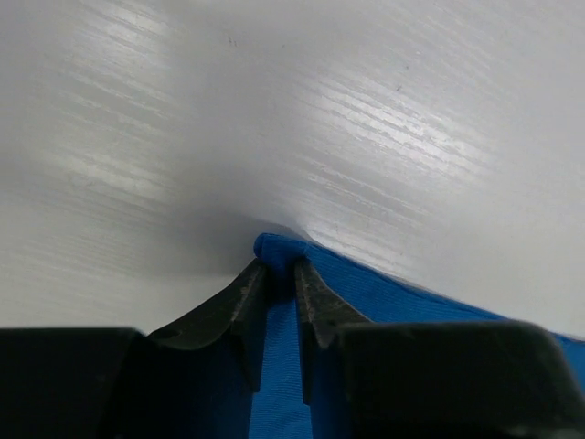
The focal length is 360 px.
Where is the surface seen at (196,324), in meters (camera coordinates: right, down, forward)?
(-0.022, 0.022, 0.080)

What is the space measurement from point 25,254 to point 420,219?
0.505 feet

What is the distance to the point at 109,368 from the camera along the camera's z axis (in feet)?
0.105

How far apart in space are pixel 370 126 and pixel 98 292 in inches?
4.84

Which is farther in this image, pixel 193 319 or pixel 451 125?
pixel 451 125

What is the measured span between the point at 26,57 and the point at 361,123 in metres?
0.107

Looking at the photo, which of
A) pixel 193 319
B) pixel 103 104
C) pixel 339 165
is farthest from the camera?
pixel 339 165

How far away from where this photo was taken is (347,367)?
0.032 meters

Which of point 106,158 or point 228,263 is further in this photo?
point 228,263

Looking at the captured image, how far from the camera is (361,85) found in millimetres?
125

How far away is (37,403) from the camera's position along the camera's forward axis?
3.0 centimetres

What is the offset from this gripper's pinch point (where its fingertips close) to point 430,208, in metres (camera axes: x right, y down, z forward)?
(0.063, -0.023, 0.002)

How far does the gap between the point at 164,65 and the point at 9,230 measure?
7.9 cm

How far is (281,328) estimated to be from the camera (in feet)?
0.513

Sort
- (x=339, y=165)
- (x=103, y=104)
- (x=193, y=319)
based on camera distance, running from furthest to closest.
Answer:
1. (x=339, y=165)
2. (x=103, y=104)
3. (x=193, y=319)

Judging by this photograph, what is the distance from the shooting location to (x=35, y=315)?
139mm

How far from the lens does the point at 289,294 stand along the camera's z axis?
5.92 inches

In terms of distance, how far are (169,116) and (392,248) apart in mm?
103

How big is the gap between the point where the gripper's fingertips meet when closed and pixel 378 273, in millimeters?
45

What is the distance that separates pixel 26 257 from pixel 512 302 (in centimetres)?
22.0

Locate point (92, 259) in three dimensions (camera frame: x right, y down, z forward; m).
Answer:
(-0.076, 0.013, 0.134)

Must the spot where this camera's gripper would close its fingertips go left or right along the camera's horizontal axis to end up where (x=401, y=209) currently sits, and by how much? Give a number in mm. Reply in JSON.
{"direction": "right", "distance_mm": 50}

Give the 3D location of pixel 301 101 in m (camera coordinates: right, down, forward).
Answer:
(0.002, -0.043, 0.123)

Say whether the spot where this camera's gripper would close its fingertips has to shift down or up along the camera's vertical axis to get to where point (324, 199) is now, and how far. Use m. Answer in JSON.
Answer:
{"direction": "up", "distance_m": 0.026}

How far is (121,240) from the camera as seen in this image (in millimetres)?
133

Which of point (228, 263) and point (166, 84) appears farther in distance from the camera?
point (228, 263)

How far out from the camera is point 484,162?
0.481ft
